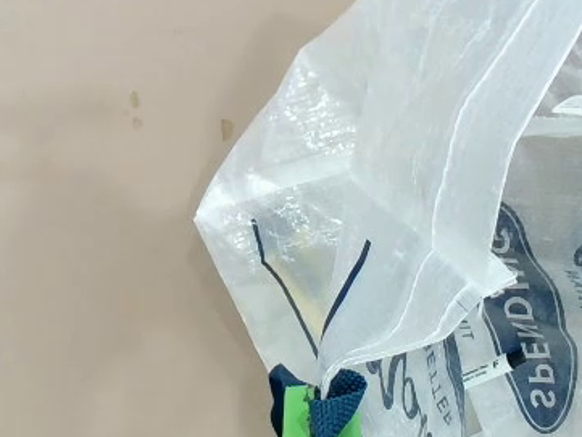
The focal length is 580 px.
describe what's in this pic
A green and navy gripper is at a translucent white plastic bag with dark printing, lying on a plain beige surface, with a slim white black-ended stick at the lower right.
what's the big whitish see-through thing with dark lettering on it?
a plastic bag
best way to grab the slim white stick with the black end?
pinch it lightly around the middle
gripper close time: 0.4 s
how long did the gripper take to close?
The gripper took 0.4 s to close.
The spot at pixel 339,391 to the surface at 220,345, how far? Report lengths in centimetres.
Somewhere around 23.6 cm.
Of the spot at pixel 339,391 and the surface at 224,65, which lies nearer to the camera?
Closer: the spot at pixel 339,391
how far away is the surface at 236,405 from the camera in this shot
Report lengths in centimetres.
36.6 cm from the camera.
